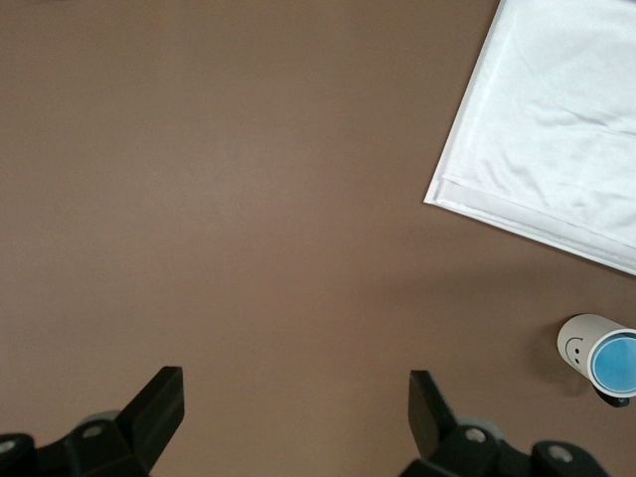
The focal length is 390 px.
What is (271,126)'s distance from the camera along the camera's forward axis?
586 mm

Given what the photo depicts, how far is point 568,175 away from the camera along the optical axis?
1.848 ft

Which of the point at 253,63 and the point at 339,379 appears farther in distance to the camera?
the point at 339,379

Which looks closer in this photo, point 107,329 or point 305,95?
point 305,95

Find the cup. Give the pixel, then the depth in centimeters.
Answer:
(616, 361), 51.0 centimeters

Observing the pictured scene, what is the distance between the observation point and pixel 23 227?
0.628 m

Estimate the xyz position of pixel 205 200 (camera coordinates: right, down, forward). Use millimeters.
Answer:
(-182, -67, 604)

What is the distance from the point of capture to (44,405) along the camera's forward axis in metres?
0.660

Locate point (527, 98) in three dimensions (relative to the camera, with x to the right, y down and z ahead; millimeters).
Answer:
(300, -210, 556)

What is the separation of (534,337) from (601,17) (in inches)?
18.54

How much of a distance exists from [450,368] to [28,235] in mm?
720

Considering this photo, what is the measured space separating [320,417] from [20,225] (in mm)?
587

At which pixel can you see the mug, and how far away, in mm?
(579,345), 536 mm

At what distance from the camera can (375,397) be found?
0.622 metres

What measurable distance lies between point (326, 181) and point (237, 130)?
15.8 cm

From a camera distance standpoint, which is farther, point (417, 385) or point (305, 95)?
point (305, 95)

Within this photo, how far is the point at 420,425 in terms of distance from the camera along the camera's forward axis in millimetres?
132

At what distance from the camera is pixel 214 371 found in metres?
0.634

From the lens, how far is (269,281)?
0.612m
